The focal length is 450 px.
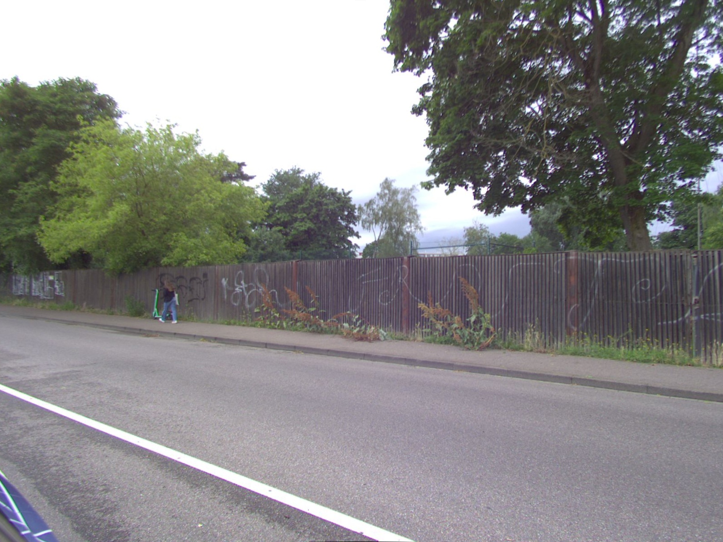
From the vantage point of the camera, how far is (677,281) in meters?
8.10

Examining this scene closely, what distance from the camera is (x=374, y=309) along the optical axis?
12.1m

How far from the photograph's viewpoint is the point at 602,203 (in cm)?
1903

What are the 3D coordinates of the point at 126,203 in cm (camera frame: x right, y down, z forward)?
(-899, -252, 1730)

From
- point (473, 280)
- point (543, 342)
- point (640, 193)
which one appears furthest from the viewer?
point (640, 193)

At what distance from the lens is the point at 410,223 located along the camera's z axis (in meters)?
78.8

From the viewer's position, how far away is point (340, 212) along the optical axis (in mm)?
67358

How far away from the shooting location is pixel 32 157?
21.6m

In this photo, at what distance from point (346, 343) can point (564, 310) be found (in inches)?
191

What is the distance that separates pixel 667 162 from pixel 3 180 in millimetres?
28010

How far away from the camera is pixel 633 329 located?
28.1ft

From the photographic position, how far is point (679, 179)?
15438 millimetres

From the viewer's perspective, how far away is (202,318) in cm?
1674

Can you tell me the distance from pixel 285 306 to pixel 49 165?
1725cm

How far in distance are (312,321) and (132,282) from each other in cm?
1160

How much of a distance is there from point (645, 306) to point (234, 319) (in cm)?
1214

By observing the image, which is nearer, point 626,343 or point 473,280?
point 626,343

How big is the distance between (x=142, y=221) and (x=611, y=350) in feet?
59.9

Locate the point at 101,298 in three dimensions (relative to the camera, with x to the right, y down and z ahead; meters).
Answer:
(-12.48, 1.29, 21.74)

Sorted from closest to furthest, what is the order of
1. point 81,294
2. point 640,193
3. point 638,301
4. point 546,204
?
point 638,301, point 640,193, point 546,204, point 81,294

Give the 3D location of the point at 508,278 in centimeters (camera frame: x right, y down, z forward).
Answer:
(325, 18, 999)

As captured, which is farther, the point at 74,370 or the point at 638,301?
the point at 638,301

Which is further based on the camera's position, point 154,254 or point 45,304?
point 45,304
